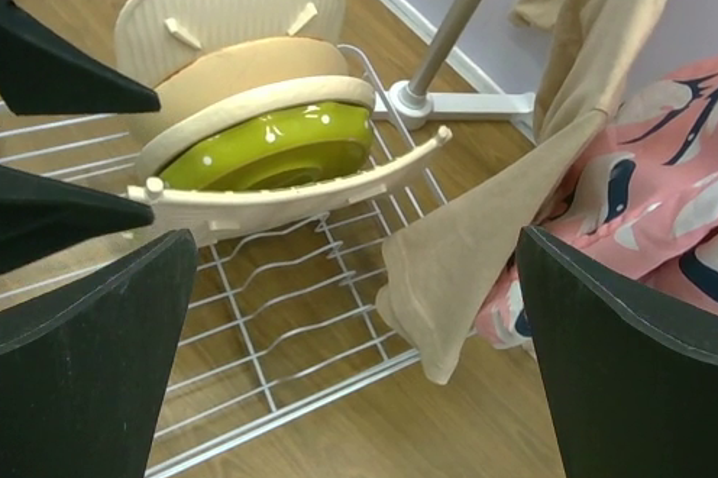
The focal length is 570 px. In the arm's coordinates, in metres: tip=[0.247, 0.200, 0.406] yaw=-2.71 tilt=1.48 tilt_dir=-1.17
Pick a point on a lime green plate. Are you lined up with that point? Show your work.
Lime green plate: pixel (303, 145)
Going straight down, the gripper lands at: (233, 457)
Gap right in the picture ≈ 0.012 m
Gap up in the picture ≈ 0.183 m
Picture right, in the arm's axes = (cos(yaw), sin(yaw)) = (cos(-2.71), sin(-2.71)) = (-0.908, -0.418)
Picture up, in the arm's axes = (-sin(yaw), cos(yaw)) = (0.418, -0.908)
Move = gap right × picture right + gap up × picture up = 0.012 × (-0.908, -0.418) + 0.183 × (0.418, -0.908) = (0.066, -0.171) m
Goal = tip + move = (0.247, 0.200) + (0.066, -0.171) = (0.313, 0.029) m
Distance to move = √(0.066² + (-0.171)²) = 0.183 m
Lined up (within 0.02 m)? 0.183 ≥ 0.02, so no
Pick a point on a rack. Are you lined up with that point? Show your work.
Rack: pixel (283, 333)
Going straight down, the gripper lands at: (233, 457)
Gap right in the picture ≈ 0.031 m
Gap up in the picture ≈ 0.103 m
Picture right, in the arm's axes = (cos(yaw), sin(yaw)) = (cos(-2.71), sin(-2.71)) = (-0.908, -0.418)
Picture up, in the arm's axes = (-sin(yaw), cos(yaw)) = (0.418, -0.908)
Move = gap right × picture right + gap up × picture up = 0.031 × (-0.908, -0.418) + 0.103 × (0.418, -0.908) = (0.015, -0.106) m
Goal = tip + move = (0.247, 0.200) + (0.015, -0.106) = (0.262, 0.094) m
Distance to move = √(0.015² + (-0.106)²) = 0.107 m
Lined up (within 0.02 m)? 0.107 ≥ 0.02, so no
